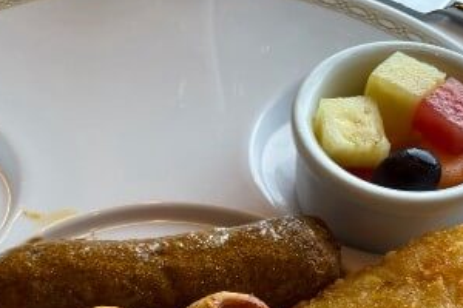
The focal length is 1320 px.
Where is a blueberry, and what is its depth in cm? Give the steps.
Location: (409, 170)
Edges: (374, 173), (440, 168)
Span in pixels = sqrt((440 - 374)**2 + (173 - 168)**2) = 66 px
Physical span ~ 2.1 cm
Distance from the camera = focal length * physical span / span in pixels = 1320 * 2.1 / 66 = 42.0 cm
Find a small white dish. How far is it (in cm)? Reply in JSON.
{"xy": [378, 202], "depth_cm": 41.4}
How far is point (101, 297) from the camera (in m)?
0.408
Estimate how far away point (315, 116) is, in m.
0.433
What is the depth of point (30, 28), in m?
0.490
